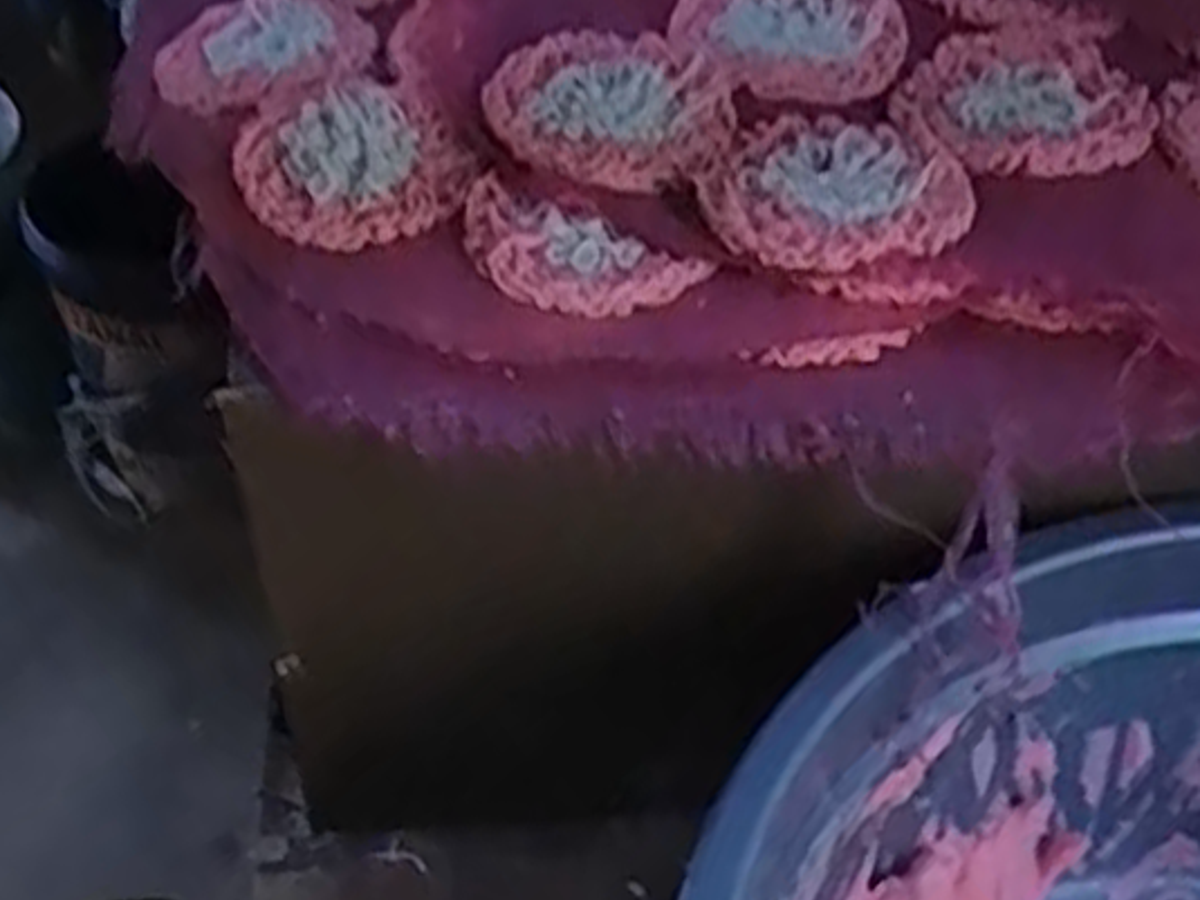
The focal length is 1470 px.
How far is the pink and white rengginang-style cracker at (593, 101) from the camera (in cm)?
46.9
